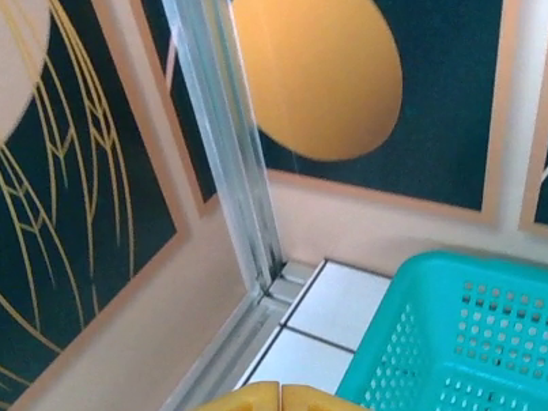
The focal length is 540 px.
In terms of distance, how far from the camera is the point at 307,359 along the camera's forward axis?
1.661 ft

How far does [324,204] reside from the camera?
1.815 ft

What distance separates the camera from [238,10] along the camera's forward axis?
1.494ft

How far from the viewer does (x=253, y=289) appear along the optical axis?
24.66 inches

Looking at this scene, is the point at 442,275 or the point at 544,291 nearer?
the point at 544,291

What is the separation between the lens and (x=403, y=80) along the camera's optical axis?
0.420 meters

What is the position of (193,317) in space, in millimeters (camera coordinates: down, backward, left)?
(118, -563, 84)

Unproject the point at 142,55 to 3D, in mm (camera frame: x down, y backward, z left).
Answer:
(-120, -432, 106)

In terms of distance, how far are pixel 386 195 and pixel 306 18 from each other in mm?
176

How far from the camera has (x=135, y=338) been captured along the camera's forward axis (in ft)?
1.605

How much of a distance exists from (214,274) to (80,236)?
0.636 ft

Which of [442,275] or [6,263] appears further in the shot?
[442,275]

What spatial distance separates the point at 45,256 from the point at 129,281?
9.5cm

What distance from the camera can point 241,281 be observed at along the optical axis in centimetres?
63.1

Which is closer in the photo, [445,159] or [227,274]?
[445,159]

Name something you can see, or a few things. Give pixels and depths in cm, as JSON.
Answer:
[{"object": "teal basket", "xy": [435, 349], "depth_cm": 46.5}, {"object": "corner post", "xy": [204, 90], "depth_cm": 48.4}]

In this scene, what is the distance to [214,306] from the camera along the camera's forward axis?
593 millimetres

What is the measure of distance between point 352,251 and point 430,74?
22.7cm
